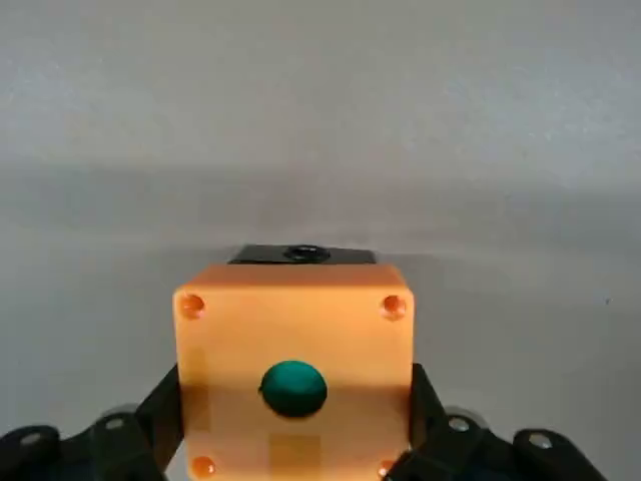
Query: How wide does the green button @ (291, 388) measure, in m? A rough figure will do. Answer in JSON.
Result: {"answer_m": 0.02}
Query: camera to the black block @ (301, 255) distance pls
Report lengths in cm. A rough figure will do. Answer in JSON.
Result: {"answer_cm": 19}
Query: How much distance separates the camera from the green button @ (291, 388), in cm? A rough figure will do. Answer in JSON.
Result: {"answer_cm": 13}
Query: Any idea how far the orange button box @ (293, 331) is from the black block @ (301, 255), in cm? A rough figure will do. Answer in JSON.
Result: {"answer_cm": 7}
